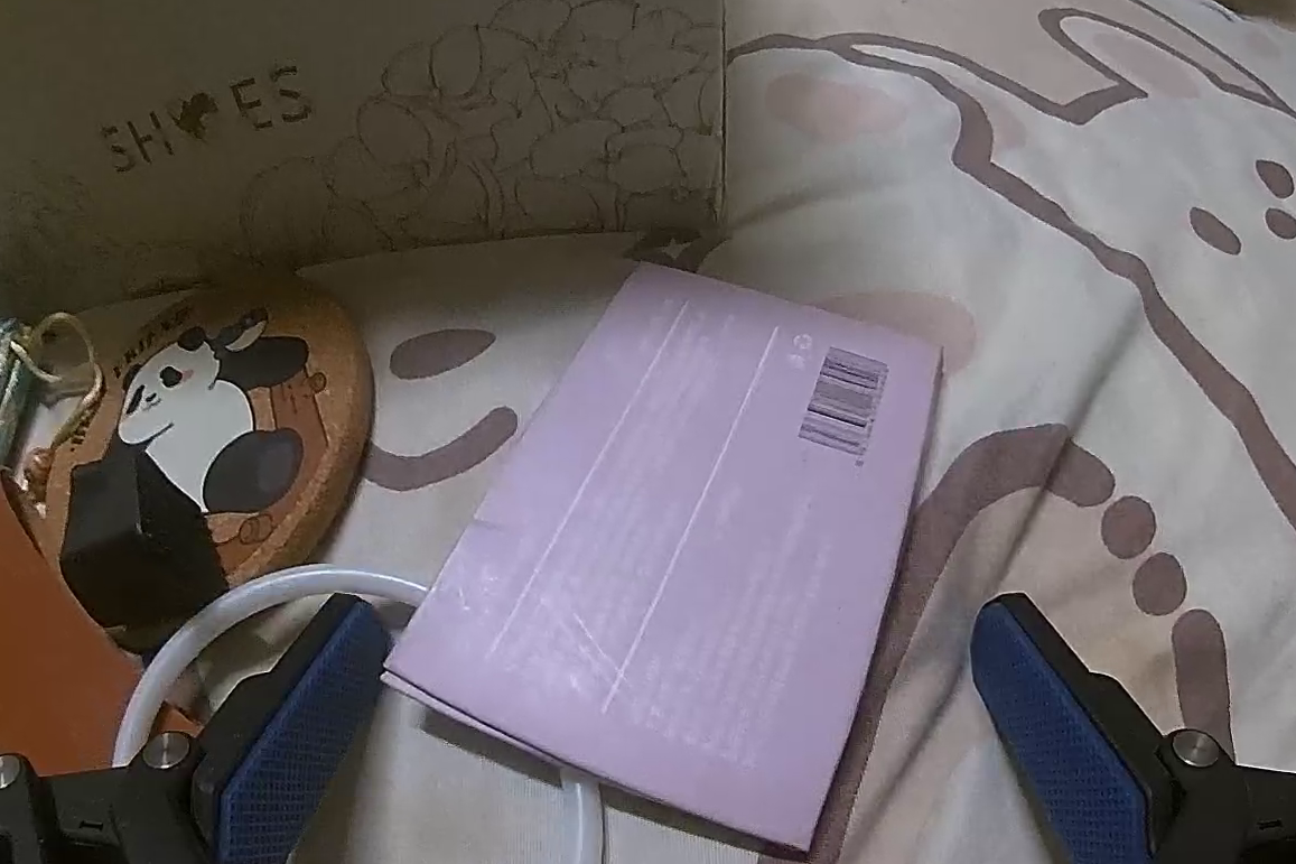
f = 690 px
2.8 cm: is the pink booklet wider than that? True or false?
true
